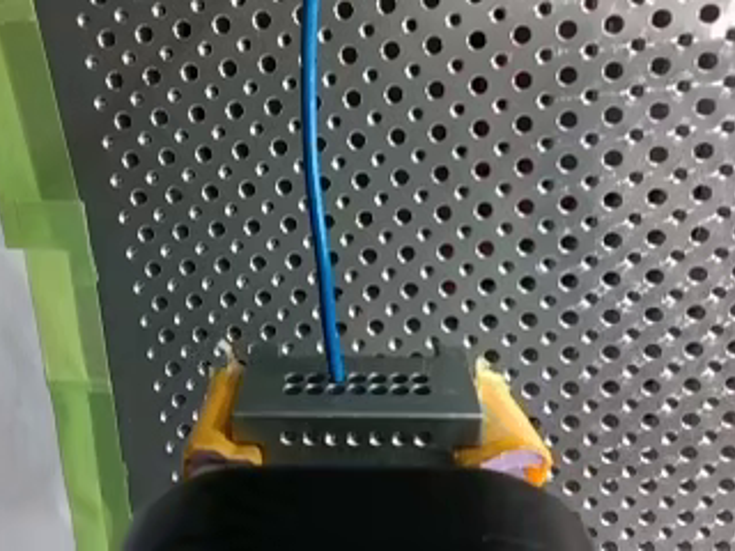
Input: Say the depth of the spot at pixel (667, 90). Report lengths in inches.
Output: 12.8 inches
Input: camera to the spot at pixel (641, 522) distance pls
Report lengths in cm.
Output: 39.1 centimetres
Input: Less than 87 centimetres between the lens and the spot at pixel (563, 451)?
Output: Yes
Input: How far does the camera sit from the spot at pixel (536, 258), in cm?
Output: 35.3 centimetres
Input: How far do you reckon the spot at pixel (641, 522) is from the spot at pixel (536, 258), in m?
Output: 0.167 metres
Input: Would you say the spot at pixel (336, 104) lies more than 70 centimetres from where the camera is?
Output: No
